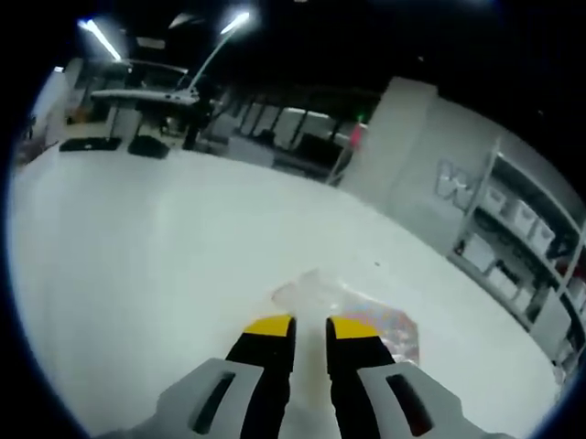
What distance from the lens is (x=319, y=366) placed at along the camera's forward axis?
99 mm

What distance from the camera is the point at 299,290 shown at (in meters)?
0.162

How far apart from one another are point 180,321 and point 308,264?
14.3cm

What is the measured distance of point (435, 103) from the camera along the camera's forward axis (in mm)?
1909

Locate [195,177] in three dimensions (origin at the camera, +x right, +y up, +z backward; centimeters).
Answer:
(-18.5, 8.3, -28.1)

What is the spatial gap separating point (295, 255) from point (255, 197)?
160 mm

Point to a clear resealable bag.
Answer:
(388, 322)

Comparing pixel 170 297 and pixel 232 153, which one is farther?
pixel 232 153

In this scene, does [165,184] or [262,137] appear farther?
[262,137]

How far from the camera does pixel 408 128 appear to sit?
210.8cm

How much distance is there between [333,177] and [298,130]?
5.298 feet

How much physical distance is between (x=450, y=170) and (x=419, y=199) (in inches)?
24.44

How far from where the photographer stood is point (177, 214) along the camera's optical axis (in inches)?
6.82

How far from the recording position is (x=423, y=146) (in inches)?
83.68

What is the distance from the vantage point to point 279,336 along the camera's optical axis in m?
0.081

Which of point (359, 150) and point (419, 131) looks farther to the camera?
point (359, 150)

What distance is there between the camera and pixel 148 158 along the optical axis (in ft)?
0.863

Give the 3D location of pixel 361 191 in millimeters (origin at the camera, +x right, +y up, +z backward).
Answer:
(774, 489, -2584)
